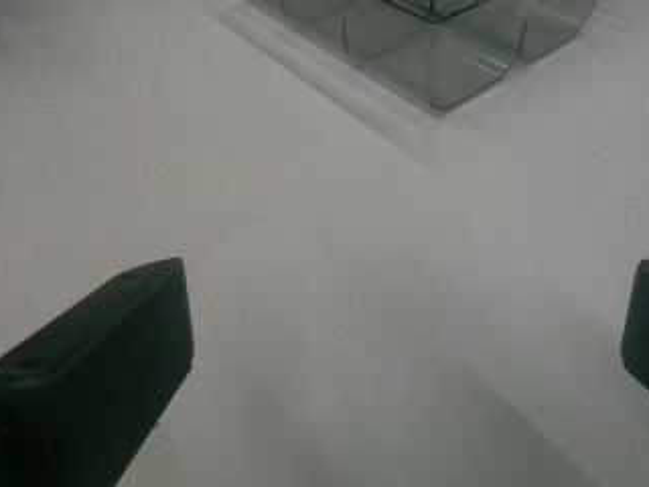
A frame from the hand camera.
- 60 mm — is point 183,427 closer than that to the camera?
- no
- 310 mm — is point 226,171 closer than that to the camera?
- yes
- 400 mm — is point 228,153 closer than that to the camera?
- yes
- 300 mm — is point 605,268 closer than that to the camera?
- yes
